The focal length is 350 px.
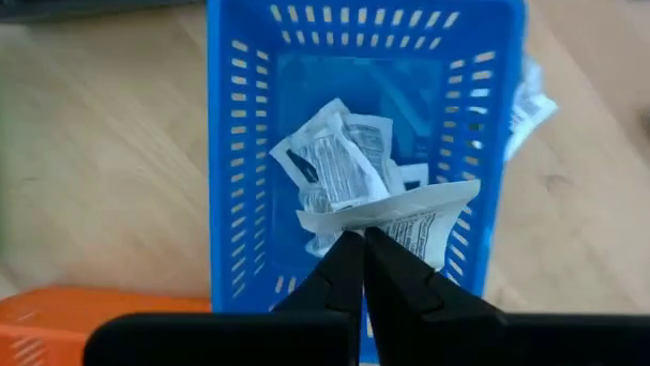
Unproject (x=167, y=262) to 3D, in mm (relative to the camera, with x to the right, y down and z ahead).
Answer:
(-94, 47, 205)

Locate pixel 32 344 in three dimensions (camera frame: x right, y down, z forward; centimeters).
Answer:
(-18.1, 10.0, 21.3)

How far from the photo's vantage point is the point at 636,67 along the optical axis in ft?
0.558

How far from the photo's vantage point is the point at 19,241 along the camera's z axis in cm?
20.9

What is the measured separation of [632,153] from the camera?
0.179 meters

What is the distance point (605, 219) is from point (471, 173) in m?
0.103

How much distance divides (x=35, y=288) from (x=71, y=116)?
0.113m

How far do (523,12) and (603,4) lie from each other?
8.7 cm

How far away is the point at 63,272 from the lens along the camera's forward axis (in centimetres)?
21.1

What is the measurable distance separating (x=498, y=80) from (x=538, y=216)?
9.9cm

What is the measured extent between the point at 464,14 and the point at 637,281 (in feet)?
0.602

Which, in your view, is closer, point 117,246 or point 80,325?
point 80,325

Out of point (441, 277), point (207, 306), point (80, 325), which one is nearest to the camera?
point (441, 277)

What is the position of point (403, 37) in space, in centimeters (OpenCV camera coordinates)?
(3.5, -6.5, 15.5)

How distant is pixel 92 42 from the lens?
182mm

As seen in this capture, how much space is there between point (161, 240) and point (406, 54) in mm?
171

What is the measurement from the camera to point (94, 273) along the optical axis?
0.687 ft

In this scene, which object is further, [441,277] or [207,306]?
[207,306]

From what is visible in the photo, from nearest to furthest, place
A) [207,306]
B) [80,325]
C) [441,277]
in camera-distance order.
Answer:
[441,277] < [80,325] < [207,306]

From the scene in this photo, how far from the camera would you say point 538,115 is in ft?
0.576

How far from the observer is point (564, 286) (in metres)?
0.196

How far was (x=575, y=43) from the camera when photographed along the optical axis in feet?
0.557
